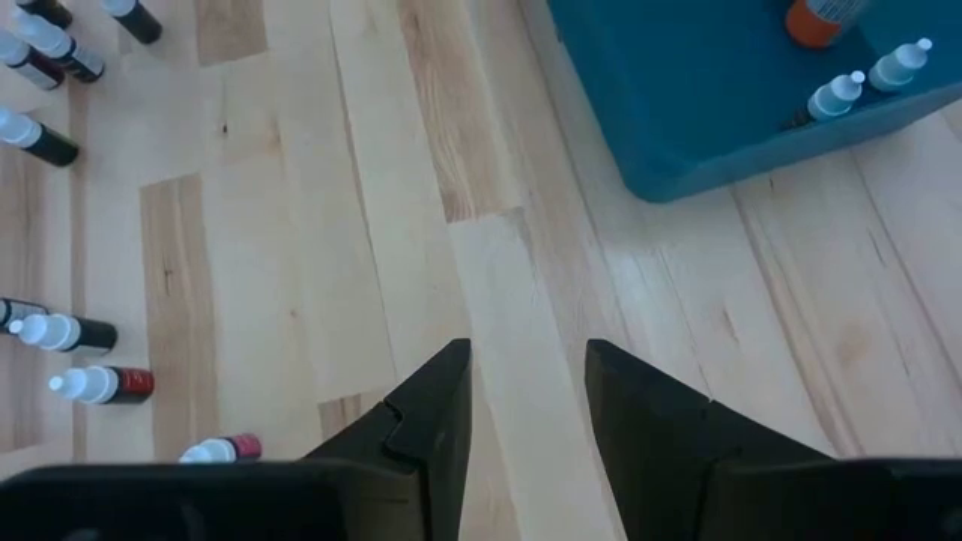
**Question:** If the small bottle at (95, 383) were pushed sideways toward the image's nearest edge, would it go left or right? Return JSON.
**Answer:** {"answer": "left"}

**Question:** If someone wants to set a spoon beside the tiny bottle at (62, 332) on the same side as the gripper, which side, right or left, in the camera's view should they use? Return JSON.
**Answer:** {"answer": "right"}

